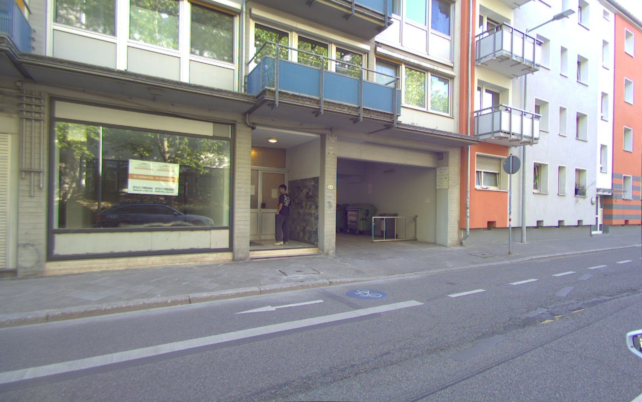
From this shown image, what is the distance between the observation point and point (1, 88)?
5.95 m

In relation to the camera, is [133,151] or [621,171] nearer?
[133,151]

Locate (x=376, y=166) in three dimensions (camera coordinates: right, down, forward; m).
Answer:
(2.55, -1.70, 15.77)

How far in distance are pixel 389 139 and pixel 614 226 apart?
59.0 ft

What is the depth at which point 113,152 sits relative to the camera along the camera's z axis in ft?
45.1

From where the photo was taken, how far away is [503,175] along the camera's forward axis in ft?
45.0

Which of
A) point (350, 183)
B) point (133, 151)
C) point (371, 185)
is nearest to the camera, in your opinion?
point (133, 151)

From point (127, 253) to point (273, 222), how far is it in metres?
3.89

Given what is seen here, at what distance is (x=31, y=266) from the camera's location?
20.4ft

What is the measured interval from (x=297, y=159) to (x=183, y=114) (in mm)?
4009

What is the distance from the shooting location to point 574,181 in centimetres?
1712

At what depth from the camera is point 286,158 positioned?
11.5 m

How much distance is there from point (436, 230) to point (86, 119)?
11.1 metres

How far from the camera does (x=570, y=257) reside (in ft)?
34.1

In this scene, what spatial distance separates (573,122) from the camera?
57.0 ft

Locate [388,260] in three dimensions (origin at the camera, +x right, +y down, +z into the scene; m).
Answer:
(1.75, 1.47, 8.87)

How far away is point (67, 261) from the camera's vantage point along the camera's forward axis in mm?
6566

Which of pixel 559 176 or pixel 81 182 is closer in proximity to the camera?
pixel 81 182

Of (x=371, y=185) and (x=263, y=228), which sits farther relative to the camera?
(x=371, y=185)

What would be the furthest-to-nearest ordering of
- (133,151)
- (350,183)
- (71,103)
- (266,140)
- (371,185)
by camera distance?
(350,183)
(371,185)
(133,151)
(266,140)
(71,103)

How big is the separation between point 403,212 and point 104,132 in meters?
10.9

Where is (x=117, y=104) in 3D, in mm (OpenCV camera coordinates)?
(-4371, -2015, 6997)

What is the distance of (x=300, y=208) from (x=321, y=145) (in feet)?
7.01
